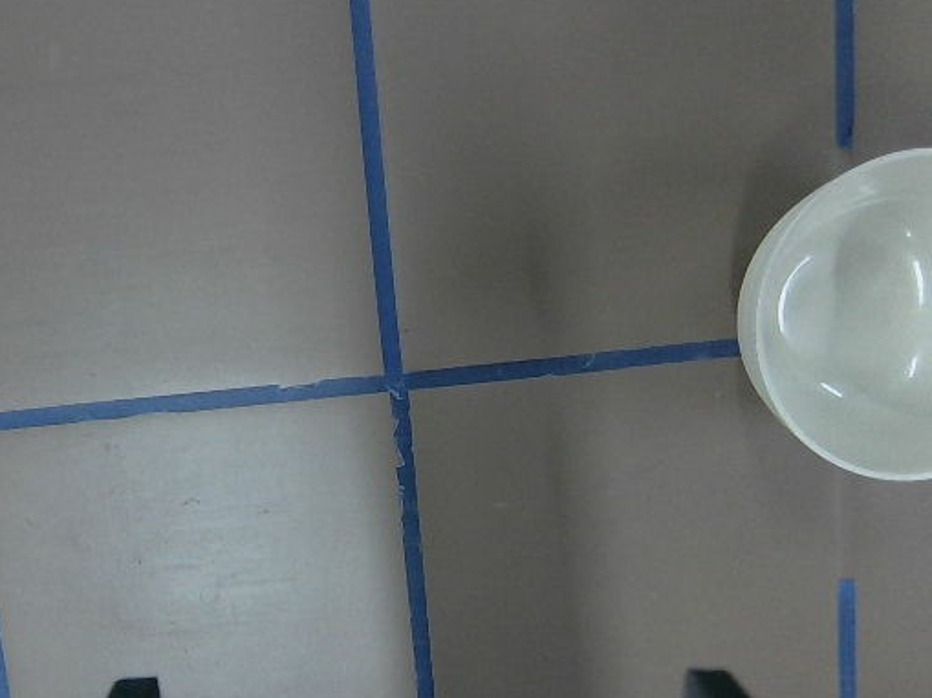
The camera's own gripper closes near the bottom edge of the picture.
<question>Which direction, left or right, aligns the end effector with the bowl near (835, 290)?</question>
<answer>right</answer>
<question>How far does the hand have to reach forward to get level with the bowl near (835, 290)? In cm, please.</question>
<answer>29.0 cm</answer>
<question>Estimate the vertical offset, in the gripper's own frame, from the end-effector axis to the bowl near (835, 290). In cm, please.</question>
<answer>7.7 cm up</answer>
